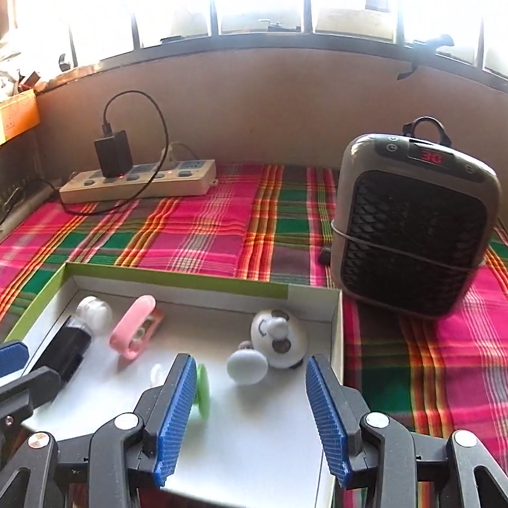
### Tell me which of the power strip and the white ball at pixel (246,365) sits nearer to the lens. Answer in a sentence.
In the depth comparison of the power strip and the white ball at pixel (246,365), the closer one is the white ball.

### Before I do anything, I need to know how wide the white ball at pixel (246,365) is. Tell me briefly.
The white ball at pixel (246,365) is roughly 0.025 meters across.

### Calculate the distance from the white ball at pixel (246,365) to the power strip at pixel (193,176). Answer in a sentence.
As the crow flies, the white ball at pixel (246,365) to the power strip at pixel (193,176) is 0.290 meters.

